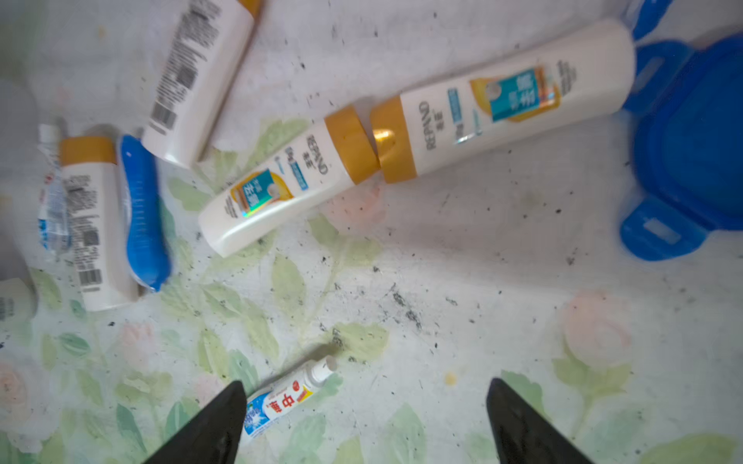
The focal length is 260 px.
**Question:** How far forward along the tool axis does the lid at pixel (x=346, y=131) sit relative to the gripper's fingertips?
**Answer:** 9.4 centimeters

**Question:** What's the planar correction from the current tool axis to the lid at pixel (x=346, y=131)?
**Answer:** left 1.1 centimeters, then up 7.5 centimeters

